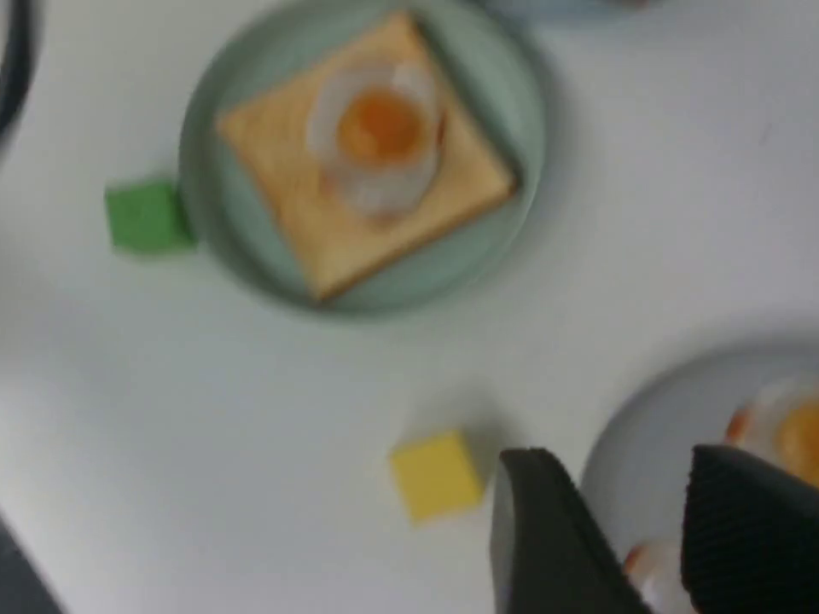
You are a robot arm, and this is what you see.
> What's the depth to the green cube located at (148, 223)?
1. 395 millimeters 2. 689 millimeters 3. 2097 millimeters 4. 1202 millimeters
1
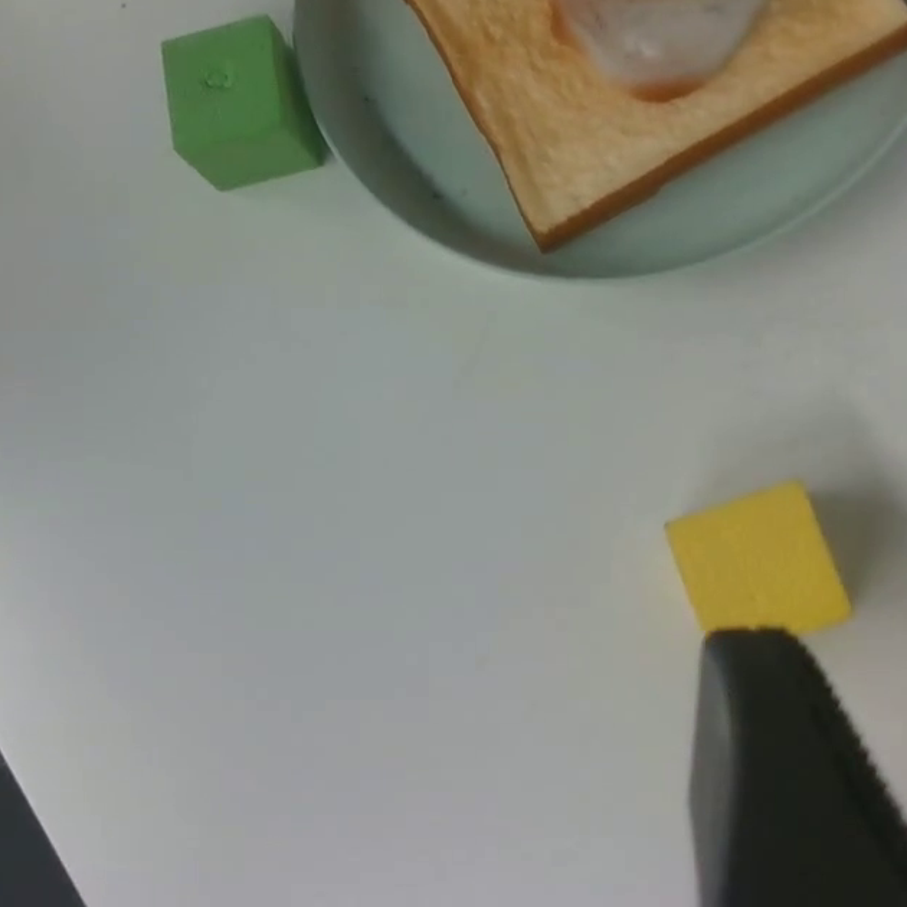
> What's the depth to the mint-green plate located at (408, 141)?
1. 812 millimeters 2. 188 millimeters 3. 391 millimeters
3
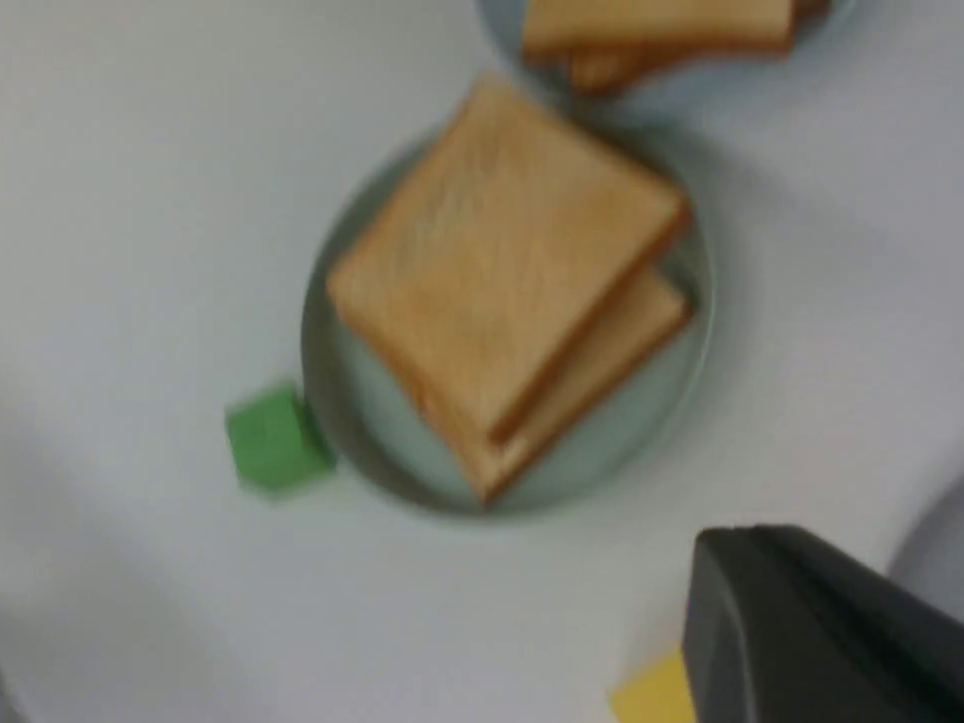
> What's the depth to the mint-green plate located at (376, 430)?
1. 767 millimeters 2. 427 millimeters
2
